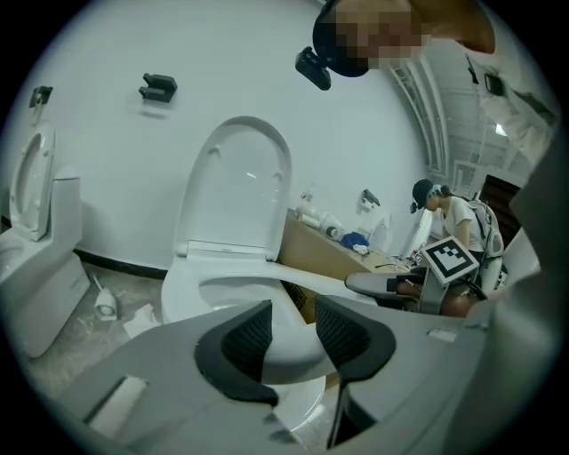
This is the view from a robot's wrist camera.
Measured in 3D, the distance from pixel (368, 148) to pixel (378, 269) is 45.3 inches.
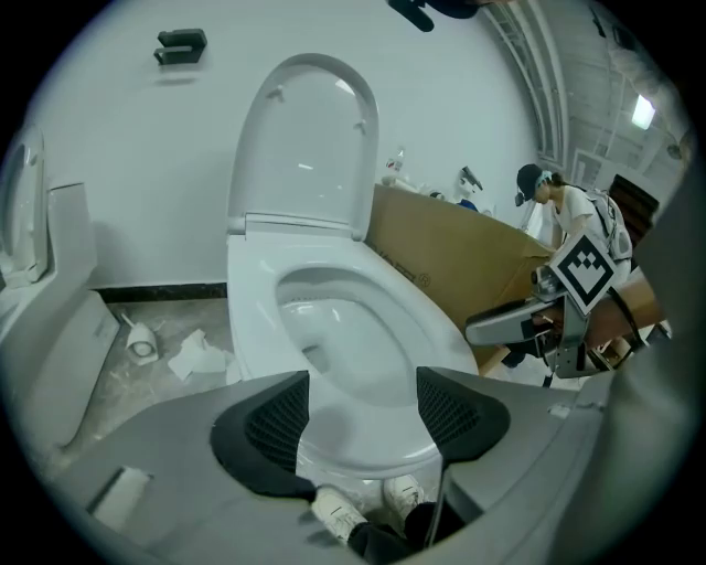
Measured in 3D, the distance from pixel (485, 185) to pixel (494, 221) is 60.4 inches.
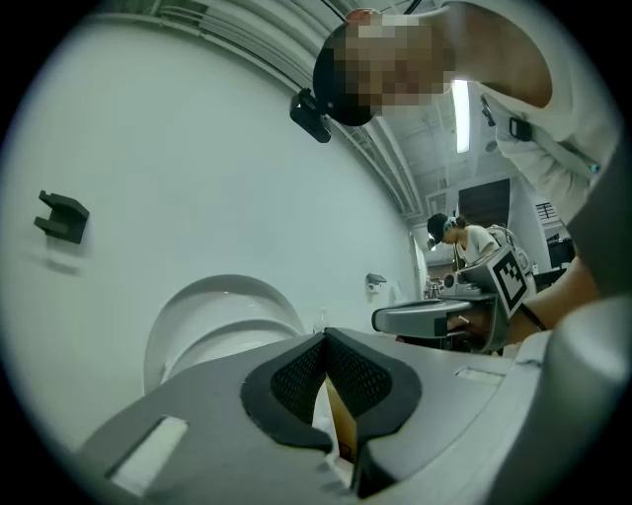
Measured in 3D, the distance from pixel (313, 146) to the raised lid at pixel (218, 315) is 47.1 inches.
